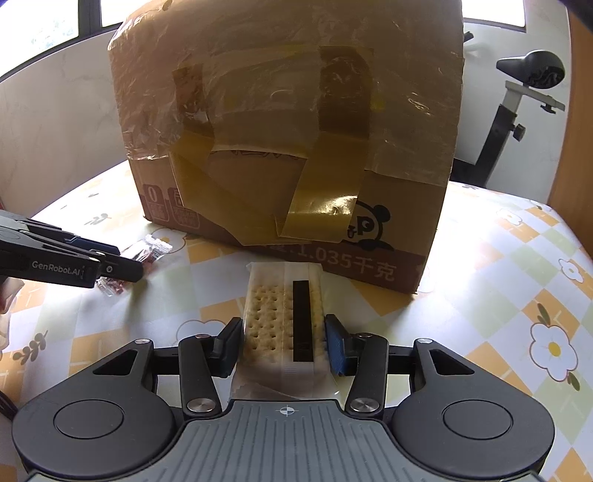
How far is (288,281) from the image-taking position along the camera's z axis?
0.151m

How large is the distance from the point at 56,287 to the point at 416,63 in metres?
0.349

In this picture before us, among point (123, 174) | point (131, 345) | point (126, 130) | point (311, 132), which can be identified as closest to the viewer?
point (131, 345)

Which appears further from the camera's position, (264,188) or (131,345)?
(264,188)

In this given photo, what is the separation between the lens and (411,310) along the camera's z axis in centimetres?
18.3

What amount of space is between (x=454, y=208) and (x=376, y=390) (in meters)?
0.319

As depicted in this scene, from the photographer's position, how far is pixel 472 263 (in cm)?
21.7

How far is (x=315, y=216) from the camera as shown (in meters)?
0.127

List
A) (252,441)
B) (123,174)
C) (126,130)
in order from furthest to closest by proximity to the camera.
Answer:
1. (123,174)
2. (126,130)
3. (252,441)

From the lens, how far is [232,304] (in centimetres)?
19.6

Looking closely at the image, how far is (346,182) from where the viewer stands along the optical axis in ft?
0.425

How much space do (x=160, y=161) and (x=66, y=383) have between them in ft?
0.714

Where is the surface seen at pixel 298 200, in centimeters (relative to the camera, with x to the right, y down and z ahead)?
(0.5, -2.7, 12.7)

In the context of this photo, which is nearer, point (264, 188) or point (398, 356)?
point (398, 356)

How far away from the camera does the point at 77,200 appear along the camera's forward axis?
39.7cm

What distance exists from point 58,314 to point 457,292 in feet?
1.129

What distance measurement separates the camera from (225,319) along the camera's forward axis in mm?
184

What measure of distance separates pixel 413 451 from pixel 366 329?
13.5 cm

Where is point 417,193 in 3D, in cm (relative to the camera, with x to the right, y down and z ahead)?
(7.6, -3.8, 14.8)

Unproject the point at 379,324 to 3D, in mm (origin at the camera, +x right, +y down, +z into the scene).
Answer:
(62, 44, 176)

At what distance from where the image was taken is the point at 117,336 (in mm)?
173

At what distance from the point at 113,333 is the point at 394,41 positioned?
0.845 ft

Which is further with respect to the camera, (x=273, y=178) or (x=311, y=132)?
(x=273, y=178)
